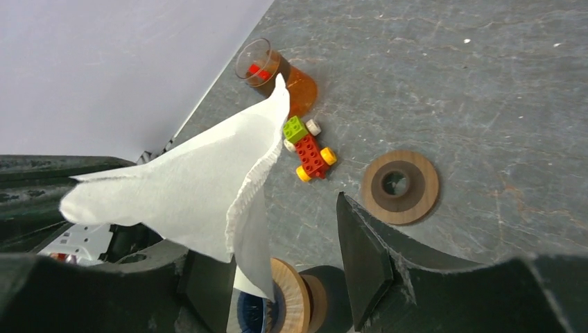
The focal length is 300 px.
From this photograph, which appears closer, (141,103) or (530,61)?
(530,61)

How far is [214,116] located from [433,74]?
462 millimetres

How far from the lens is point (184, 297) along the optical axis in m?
0.07

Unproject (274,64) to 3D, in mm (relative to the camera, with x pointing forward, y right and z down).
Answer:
(459, -27, -157)

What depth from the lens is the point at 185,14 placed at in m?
0.69

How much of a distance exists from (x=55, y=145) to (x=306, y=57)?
60.5 centimetres

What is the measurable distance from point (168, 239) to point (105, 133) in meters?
0.78

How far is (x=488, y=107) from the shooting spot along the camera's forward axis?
37.1 centimetres

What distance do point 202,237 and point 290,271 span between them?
0.703 feet

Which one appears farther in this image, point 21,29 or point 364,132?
point 21,29

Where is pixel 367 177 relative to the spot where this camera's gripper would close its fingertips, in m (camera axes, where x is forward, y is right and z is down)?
(0.269, 0.107, -0.003)

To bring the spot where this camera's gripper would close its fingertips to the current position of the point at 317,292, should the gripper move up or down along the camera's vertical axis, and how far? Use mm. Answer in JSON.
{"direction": "down", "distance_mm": 112}

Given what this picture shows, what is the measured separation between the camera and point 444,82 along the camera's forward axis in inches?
16.22

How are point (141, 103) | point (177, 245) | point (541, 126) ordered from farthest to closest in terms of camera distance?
1. point (141, 103)
2. point (541, 126)
3. point (177, 245)

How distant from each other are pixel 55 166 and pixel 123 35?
69.0cm

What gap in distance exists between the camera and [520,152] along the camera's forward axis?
338 mm

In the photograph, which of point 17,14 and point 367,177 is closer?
point 367,177

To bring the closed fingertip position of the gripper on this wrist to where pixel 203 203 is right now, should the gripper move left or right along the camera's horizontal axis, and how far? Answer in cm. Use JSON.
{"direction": "left", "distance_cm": 2.8}

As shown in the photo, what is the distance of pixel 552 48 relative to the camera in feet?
1.16

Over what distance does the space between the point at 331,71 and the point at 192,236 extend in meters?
0.49

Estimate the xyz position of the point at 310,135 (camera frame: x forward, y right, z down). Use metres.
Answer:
(0.480, 0.028, -0.051)

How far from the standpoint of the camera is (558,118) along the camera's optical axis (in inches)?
12.91

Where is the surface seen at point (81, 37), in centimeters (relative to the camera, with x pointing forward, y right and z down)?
(60.3, -42.9, -26.5)

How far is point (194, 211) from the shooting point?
97mm

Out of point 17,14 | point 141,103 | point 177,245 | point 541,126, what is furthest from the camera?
point 141,103

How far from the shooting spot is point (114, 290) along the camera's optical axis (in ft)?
0.15

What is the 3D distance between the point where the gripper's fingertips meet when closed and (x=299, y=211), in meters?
0.33
